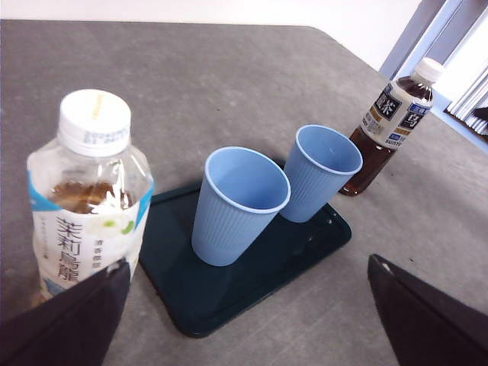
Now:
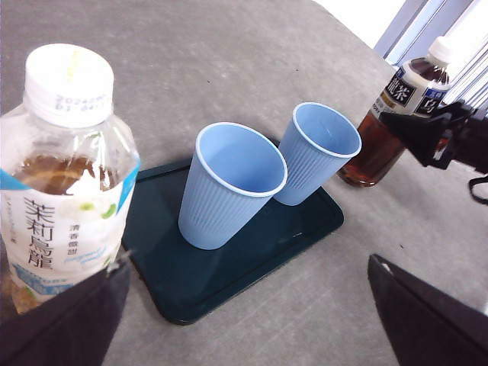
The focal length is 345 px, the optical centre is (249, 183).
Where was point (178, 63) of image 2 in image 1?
[190, 94]
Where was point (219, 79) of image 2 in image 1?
[228, 107]
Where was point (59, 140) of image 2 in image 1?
[86, 168]
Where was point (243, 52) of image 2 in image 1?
[250, 81]
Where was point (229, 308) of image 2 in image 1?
[241, 321]
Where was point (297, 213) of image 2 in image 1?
[306, 229]
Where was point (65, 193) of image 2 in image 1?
[91, 212]
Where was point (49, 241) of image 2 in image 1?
[77, 255]
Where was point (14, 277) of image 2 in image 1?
[44, 292]
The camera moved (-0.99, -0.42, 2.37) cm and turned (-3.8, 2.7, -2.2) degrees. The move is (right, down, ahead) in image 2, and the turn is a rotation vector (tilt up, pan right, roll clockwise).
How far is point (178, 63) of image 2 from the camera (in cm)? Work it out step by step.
Match in image 1: (190, 94)
Lens distortion: small
Without the rotation = (190, 94) rotated by (3.8, -2.7, 2.2) degrees = (176, 66)
Shift in y = 66 - 63 = 3 px, too small to triangulate
Depth ≈ 53.5 cm
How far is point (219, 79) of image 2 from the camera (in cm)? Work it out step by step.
Match in image 1: (228, 107)
Lens distortion: small
Without the rotation = (228, 107) rotated by (3.8, -2.7, 2.2) degrees = (215, 81)
Shift in x = 215 - 219 = -4 px, too small to triangulate
Depth ≈ 55.0 cm
